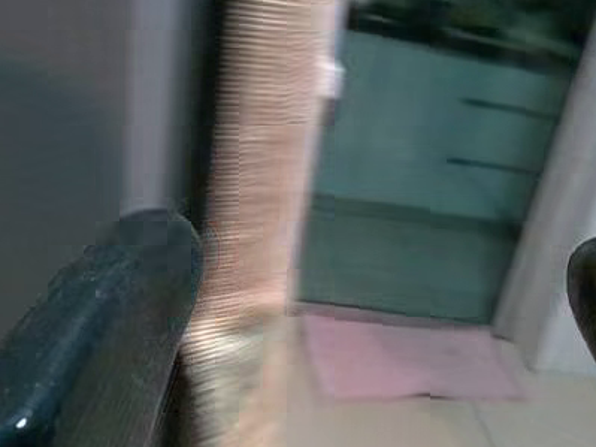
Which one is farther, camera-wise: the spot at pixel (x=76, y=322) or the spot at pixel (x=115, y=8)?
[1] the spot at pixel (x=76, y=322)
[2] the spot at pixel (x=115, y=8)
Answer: 2
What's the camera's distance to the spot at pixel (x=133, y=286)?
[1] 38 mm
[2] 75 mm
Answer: 2
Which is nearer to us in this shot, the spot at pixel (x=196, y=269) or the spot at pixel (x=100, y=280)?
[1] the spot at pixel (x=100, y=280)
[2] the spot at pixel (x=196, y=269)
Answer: 1
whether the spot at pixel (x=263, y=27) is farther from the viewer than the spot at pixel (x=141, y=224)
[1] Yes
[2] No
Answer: 1
